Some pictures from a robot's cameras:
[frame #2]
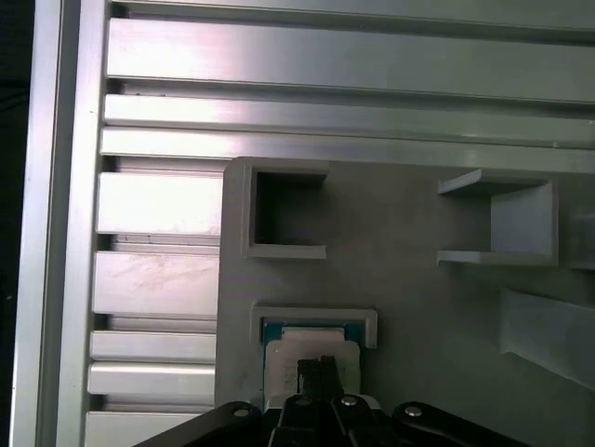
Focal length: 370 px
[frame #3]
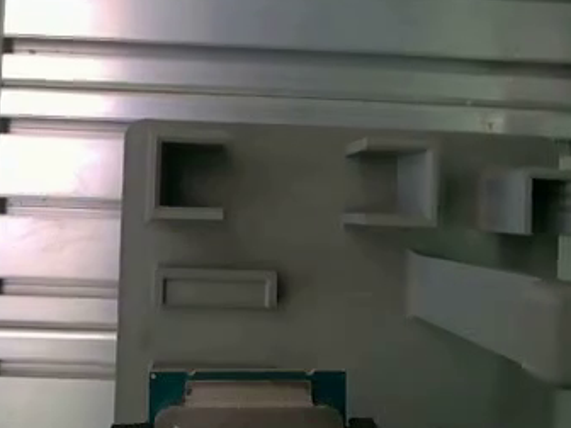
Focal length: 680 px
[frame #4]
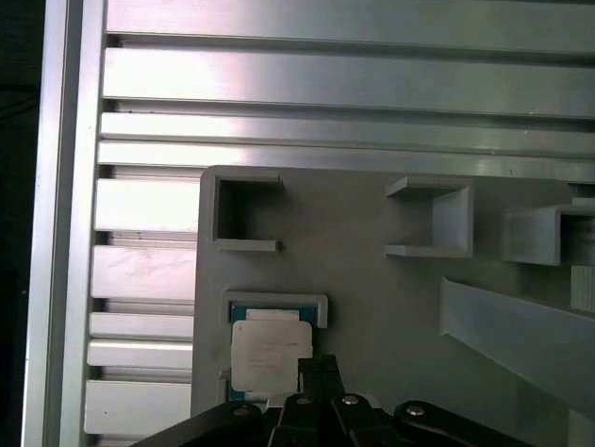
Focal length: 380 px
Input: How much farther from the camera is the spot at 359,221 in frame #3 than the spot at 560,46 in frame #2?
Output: 4.3 inches.
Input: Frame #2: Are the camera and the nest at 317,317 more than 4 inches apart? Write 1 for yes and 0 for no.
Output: 1
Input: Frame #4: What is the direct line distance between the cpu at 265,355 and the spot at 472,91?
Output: 7.7 inches.
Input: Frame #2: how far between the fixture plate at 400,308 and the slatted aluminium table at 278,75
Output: 5.3 inches.
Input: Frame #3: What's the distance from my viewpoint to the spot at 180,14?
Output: 13.0 inches.
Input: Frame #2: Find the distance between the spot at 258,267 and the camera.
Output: 7.1 inches.
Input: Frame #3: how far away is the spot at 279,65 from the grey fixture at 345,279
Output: 4.4 inches.
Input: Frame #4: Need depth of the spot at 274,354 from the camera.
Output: 7.8 inches.
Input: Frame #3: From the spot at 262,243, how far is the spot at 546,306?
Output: 6.0 inches.
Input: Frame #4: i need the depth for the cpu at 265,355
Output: 7.8 inches.
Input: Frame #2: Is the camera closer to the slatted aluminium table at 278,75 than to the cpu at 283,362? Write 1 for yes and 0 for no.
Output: 0
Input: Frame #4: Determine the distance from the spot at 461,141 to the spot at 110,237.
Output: 8.7 inches.
